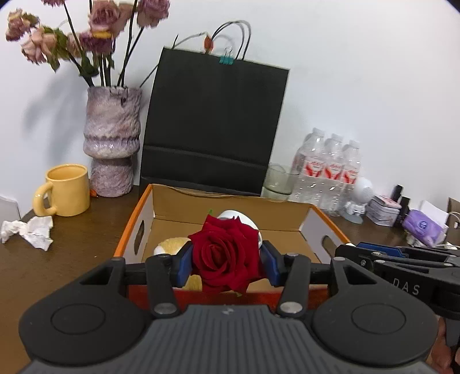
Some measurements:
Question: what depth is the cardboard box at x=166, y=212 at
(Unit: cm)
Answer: 39.6 centimetres

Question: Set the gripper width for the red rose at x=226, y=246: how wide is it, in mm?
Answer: 39 millimetres

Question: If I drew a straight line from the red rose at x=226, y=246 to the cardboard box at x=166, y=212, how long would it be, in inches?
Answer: 11.7 inches

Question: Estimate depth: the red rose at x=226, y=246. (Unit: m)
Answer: 0.122 metres

